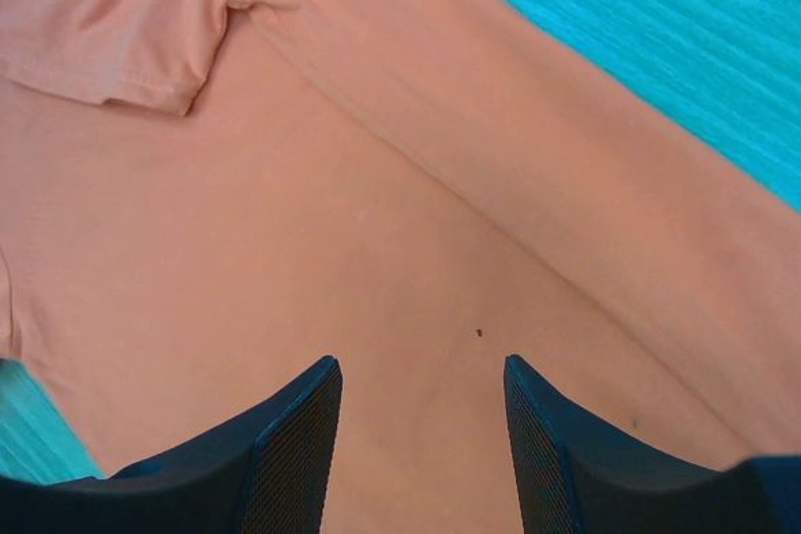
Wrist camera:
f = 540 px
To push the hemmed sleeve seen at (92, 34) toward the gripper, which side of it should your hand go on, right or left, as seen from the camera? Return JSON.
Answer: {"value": "left"}
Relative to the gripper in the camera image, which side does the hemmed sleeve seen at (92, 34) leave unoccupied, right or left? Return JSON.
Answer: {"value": "right"}
